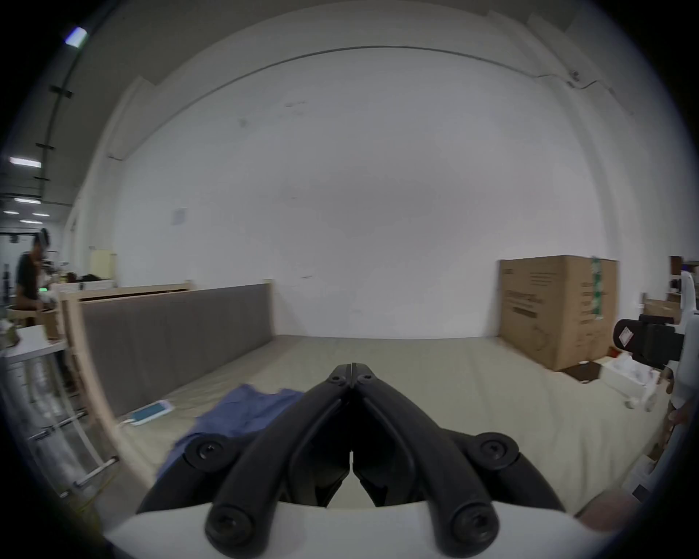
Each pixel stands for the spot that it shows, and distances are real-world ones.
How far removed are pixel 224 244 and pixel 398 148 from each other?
147.4 cm

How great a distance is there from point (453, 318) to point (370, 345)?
1.817 ft

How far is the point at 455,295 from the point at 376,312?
1.669ft

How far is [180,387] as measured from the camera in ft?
1.756

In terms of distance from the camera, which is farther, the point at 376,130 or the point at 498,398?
the point at 376,130

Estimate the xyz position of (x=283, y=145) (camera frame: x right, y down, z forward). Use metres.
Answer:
(-0.513, -1.044, 1.324)

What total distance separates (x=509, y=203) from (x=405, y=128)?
899 mm

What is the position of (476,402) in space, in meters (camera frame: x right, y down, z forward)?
(0.396, 0.383, 0.497)

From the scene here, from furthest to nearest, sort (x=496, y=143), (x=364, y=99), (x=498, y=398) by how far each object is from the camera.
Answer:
(x=364, y=99) > (x=496, y=143) > (x=498, y=398)

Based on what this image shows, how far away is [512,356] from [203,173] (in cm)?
267.0

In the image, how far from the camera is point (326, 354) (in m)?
1.014

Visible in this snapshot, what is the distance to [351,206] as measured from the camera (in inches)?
49.86

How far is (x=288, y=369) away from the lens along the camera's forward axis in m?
0.818

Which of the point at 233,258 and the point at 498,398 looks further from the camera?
the point at 233,258

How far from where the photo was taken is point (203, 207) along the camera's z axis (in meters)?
1.458

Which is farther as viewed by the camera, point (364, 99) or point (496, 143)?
point (364, 99)

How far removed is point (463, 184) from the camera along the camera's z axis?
1.146m

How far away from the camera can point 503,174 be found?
1.084 m

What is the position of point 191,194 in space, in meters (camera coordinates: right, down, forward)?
(-1.507, -0.819, 1.486)

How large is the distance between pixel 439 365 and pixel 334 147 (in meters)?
1.477

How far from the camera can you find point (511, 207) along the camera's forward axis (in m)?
1.089

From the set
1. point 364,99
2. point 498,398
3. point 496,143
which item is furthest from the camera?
point 364,99

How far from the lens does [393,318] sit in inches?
49.27
